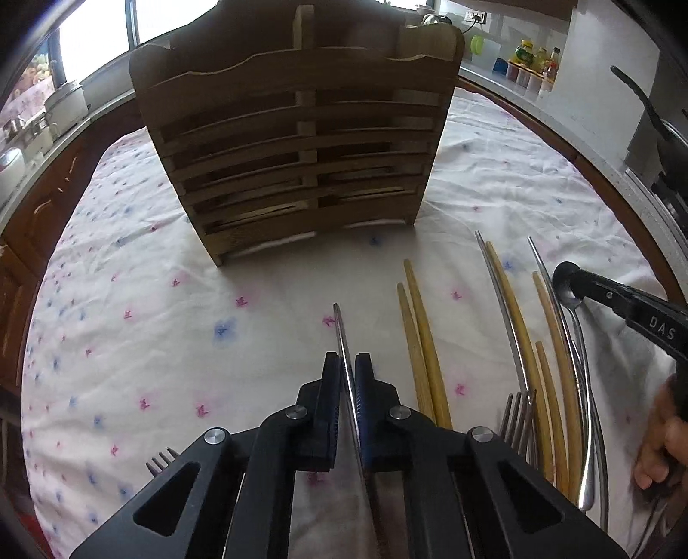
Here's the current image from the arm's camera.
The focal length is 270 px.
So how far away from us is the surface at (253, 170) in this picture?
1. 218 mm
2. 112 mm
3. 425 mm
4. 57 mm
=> 2
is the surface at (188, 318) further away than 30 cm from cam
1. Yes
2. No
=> 2
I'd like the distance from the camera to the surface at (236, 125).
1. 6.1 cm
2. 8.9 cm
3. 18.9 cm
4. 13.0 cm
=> 2
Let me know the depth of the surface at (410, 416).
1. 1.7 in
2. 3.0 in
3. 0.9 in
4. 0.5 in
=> 2
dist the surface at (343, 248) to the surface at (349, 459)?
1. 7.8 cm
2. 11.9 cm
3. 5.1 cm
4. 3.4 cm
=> 2
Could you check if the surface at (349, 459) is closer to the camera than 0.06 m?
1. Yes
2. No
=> 2
